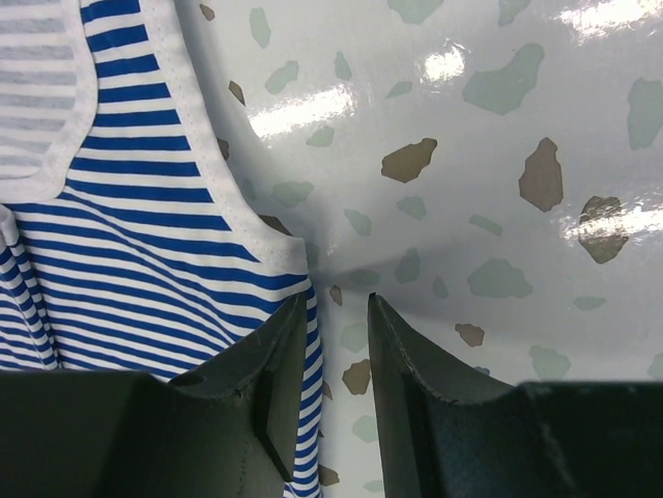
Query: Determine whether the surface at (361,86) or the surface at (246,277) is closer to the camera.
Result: surface at (361,86)
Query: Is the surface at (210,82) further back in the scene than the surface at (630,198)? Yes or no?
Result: Yes
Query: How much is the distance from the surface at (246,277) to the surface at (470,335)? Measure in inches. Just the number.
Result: 3.4
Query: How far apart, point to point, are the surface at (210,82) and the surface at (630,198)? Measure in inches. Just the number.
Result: 5.5
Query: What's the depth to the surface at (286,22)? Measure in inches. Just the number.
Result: 5.0
